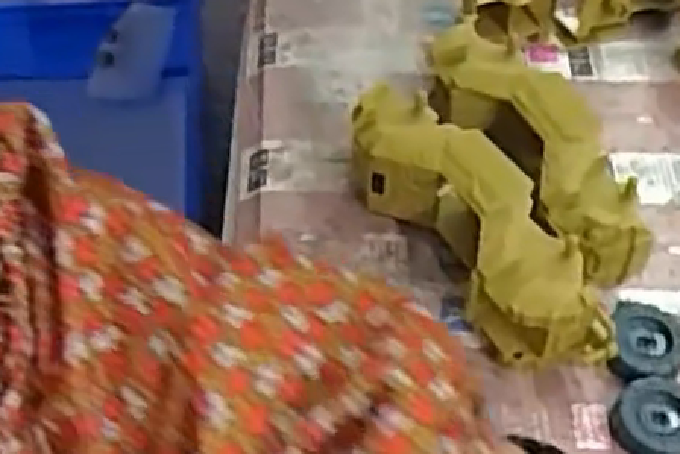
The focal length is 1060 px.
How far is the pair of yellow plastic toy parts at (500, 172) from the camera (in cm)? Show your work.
Edge pixels: (373, 86), (610, 356)
Real span ≈ 18.0 cm
Span in the image = √((610 - 373)² + (356 - 86)²) = 359 px
Distance from the camera = focal length × real span / span in the image = 1060 × 18.0 / 359 = 53.1 cm
